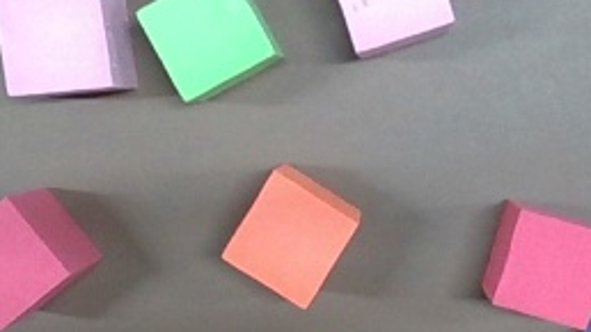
Input: Suppose a hand passes sideways just in front of the lens, blocking the orange block at column 298, row 225 later than the pink cube at column 548, row 259. From which side, left or right, did it enter?
Options: right | left
Output: right
Input: Suppose another picture is butted against this photo's left edge. Is the pink block at column 24, row 253 nearer that shared border than the opposite edge?
Options: no | yes
Output: yes
Input: With a barrier placed midway between the orange block at column 298, row 225 and the pink cube at column 548, row 259, which side of it in the image, right or left, would the arm reach to grab the orange block at column 298, row 225?
Options: left | right
Output: left
